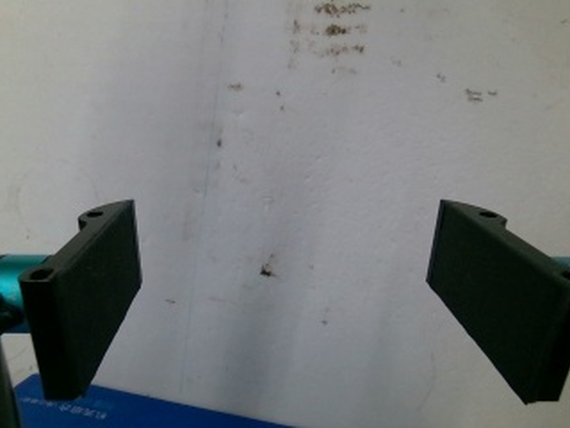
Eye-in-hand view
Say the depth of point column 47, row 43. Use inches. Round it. 8 inches.
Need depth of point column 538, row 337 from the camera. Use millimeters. 75 millimeters.
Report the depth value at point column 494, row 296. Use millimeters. 87 millimeters.
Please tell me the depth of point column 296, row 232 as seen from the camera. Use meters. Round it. 0.22 meters.
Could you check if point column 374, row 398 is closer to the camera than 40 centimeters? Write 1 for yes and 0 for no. 1
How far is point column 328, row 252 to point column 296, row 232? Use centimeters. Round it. 2 centimeters.
